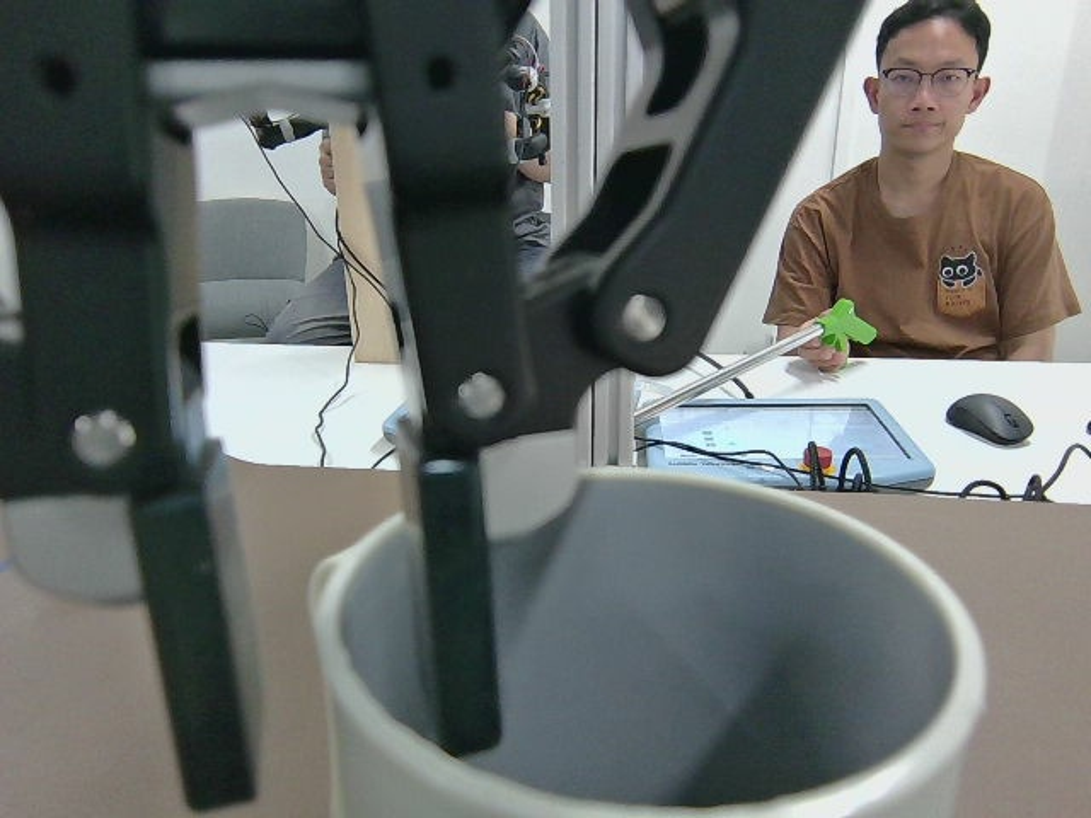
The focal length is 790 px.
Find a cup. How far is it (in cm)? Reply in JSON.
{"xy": [721, 646], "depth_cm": 14.2}
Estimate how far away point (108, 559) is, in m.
0.089
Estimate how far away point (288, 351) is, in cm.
136.5
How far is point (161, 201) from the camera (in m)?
0.081
